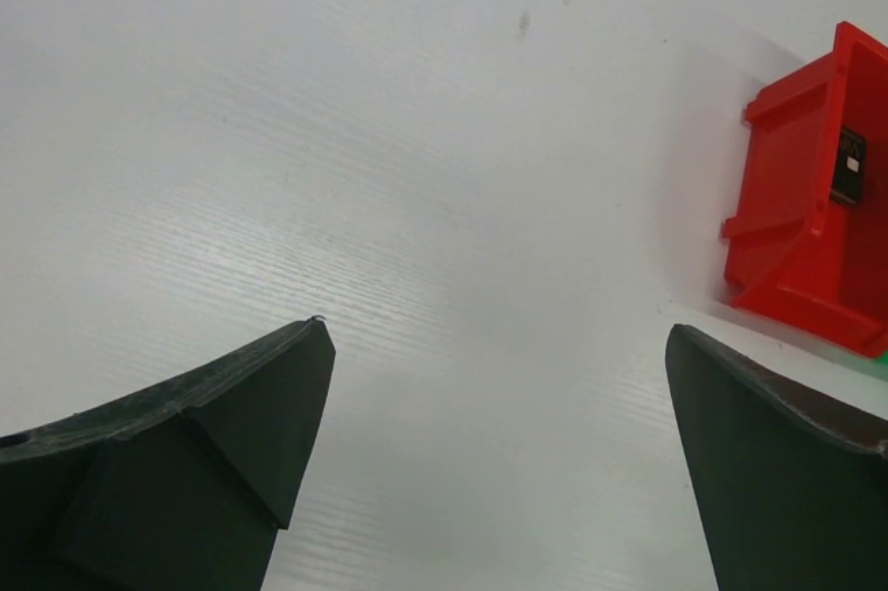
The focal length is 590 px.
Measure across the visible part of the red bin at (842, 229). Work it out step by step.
Physical span ≈ 18.2 cm
Opposite edges: (824, 337), (880, 43)
Span in pixels = √((880 − 824)² + (337 − 43)²) = 299 px
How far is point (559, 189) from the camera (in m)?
0.352
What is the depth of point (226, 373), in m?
0.103
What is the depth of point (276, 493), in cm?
11.6
